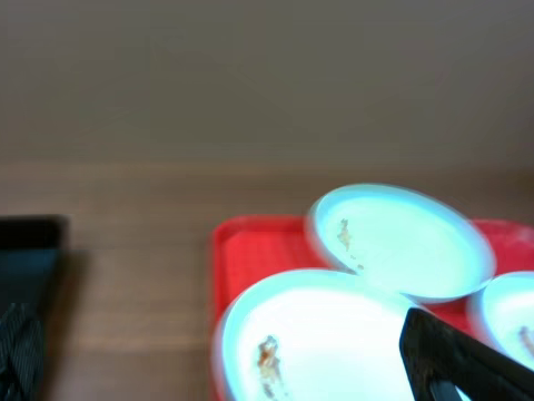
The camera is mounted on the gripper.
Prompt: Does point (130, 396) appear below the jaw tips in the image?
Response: Yes.

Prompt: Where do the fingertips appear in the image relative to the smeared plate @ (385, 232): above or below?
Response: In the image, the fingertips are below the smeared plate @ (385, 232).

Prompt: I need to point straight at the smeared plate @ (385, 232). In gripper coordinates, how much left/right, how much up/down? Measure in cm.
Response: Go 19.5 centimeters right and 14.9 centimeters down.

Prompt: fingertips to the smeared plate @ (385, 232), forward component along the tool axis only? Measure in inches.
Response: Estimated 11.8 inches.

